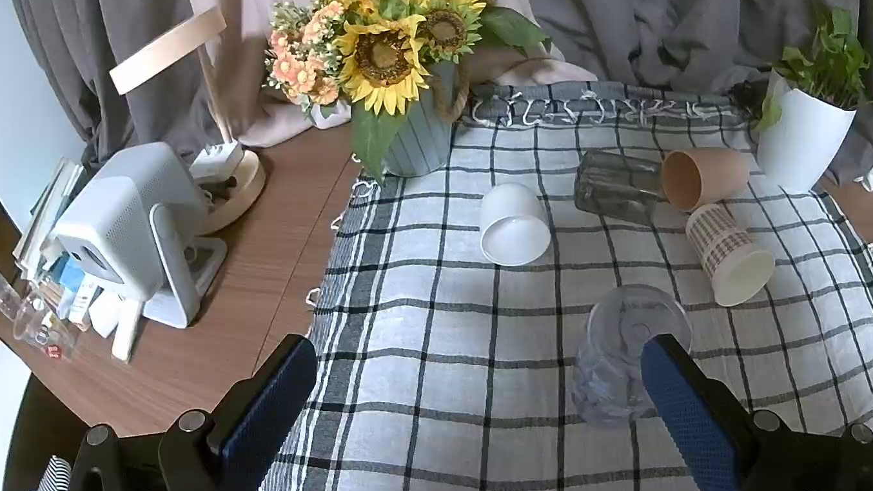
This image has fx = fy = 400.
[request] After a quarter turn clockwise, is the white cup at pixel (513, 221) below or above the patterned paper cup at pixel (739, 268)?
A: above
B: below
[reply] A
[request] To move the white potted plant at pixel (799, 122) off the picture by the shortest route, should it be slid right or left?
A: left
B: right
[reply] B
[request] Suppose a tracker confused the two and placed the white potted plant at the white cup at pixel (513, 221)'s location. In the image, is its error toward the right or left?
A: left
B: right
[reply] A
